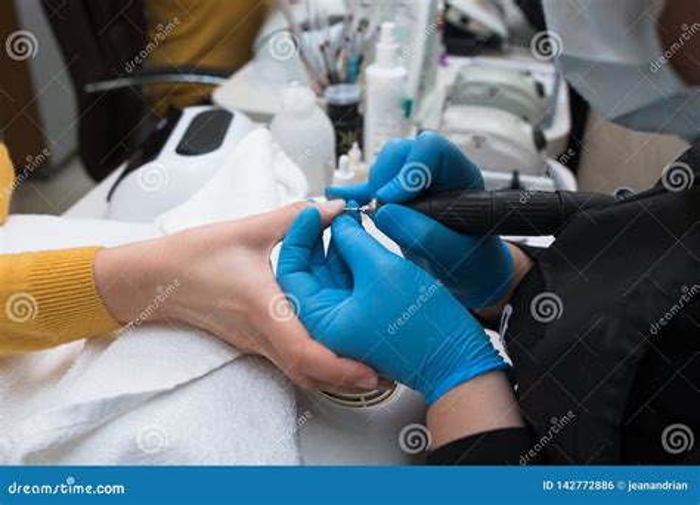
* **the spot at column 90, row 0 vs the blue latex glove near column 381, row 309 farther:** spot at column 90, row 0
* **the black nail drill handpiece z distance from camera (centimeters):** 54
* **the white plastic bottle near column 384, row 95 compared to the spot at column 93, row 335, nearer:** spot at column 93, row 335
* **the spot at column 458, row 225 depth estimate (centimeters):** 55
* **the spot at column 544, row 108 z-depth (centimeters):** 91
